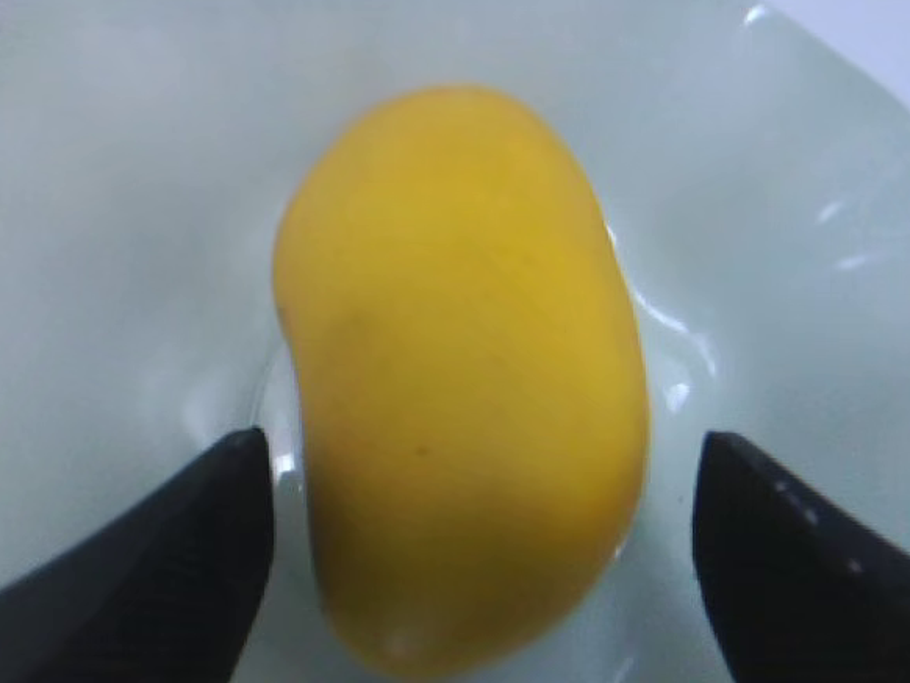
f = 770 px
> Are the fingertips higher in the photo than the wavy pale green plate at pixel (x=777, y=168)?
no
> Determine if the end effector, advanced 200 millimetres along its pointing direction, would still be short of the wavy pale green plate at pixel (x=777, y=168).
no
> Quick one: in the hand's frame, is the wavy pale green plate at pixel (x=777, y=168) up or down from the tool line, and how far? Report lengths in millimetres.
37 up
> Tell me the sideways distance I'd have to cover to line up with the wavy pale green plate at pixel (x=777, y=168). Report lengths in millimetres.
67 right
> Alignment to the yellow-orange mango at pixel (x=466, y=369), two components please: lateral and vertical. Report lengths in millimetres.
2 left / 23 up
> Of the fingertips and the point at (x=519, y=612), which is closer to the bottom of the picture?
the point at (x=519, y=612)
